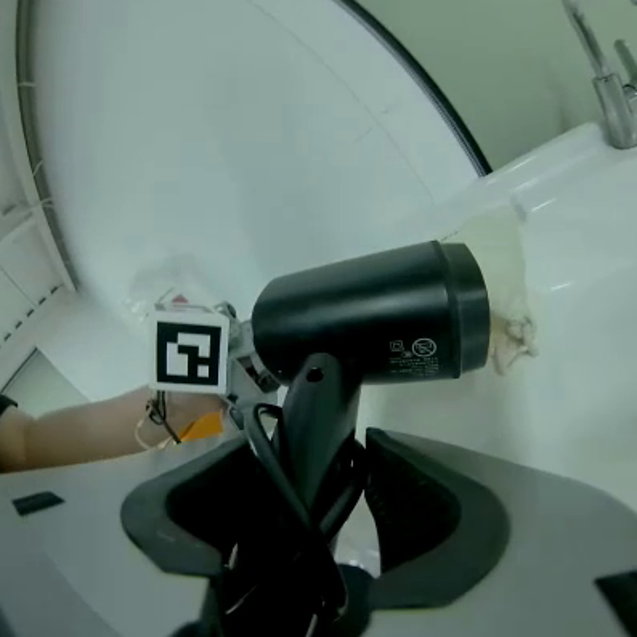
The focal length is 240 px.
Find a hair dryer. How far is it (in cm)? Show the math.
Location: (373, 321)
Endpoints: (361, 257), (381, 382)
Size in pixels = √((381 − 361)² + (382 − 257)²) = 127 px
Actual size ≈ 6.3 cm
Depth = focal length × actual size / size in pixels = 240 × 6.3 / 127 = 11.9 cm
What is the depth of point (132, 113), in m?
0.533
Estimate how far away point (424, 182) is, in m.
0.403
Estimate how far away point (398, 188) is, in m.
0.436
